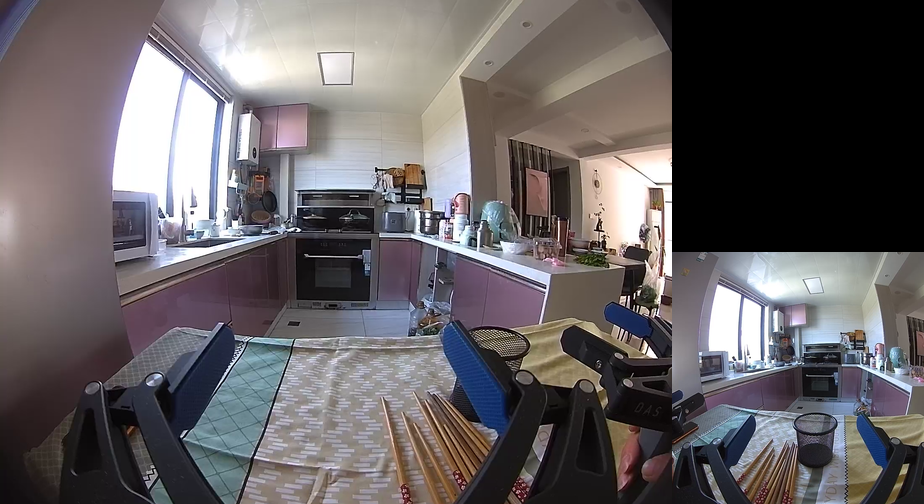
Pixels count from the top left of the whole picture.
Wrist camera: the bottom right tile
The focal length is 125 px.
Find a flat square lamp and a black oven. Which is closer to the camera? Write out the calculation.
Flat square lamp: pixel (813, 285), depth ≈ 174.8 cm
Black oven: pixel (820, 382), depth ≈ 251.8 cm
Compare the depths: 174.8 < 251.8
Closer: flat square lamp
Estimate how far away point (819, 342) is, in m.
2.90
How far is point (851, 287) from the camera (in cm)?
169.5
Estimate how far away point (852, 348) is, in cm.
268.1
